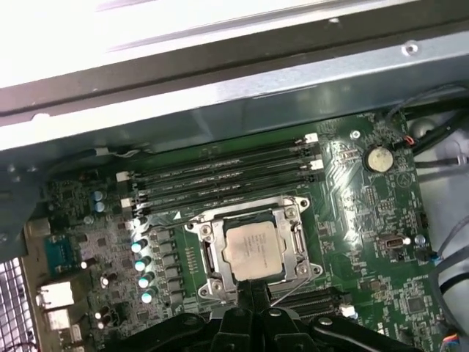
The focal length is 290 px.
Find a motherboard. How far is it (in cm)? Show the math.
Position in the image: (310, 209)
Edge pixels: (90, 278), (427, 227)
Size in pixels = √((427 - 90)² + (278 - 227)²) = 341 px
Actual size ≈ 27.7 cm
Distance = focal length · actual size / size in pixels = 290 · 27.7 / 341 = 23.6 cm
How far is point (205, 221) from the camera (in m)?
0.233
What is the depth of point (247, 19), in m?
0.256
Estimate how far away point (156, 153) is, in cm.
23.4
